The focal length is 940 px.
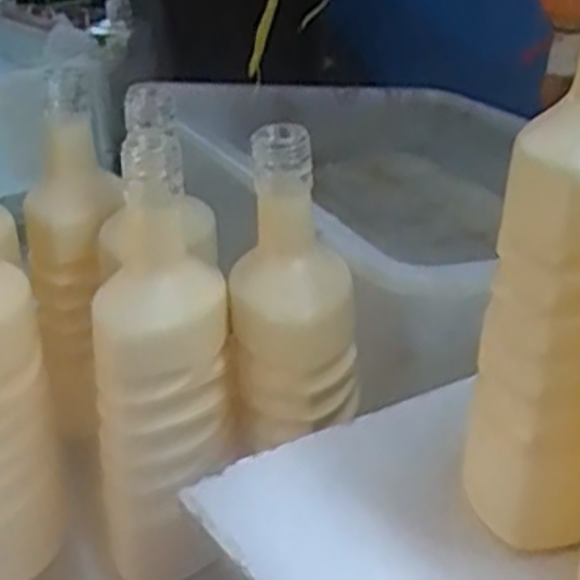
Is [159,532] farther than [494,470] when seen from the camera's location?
Yes

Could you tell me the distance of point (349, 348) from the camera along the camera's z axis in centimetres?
52.3

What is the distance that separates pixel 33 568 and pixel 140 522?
0.072 meters

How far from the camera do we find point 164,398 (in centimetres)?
49.4

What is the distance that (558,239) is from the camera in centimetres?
35.4

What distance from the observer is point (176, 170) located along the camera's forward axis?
481mm

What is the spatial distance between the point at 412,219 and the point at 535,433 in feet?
1.457

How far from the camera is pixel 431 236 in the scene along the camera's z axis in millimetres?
795

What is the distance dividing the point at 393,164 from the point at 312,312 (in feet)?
1.665

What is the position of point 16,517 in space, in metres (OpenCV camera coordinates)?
(-0.152, 0.127, 0.525)

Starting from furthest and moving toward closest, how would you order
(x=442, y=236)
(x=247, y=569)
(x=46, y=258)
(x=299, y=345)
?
(x=442, y=236)
(x=46, y=258)
(x=299, y=345)
(x=247, y=569)

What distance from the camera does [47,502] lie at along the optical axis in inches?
21.32

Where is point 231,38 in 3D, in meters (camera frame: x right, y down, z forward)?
(-0.060, -0.258, 0.962)

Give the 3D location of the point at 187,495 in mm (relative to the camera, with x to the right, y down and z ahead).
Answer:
(-48, 96, 441)

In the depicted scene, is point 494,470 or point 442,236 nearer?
point 494,470

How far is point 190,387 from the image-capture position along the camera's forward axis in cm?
50.1

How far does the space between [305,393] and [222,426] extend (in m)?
0.058

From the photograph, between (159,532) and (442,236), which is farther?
(442,236)

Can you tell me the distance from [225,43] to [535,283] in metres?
0.668

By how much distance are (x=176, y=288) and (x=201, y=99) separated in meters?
0.376

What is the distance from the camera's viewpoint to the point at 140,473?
1.671 ft

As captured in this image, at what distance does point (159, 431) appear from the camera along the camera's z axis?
0.504 metres

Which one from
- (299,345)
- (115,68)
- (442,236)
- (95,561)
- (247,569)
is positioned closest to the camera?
(247,569)
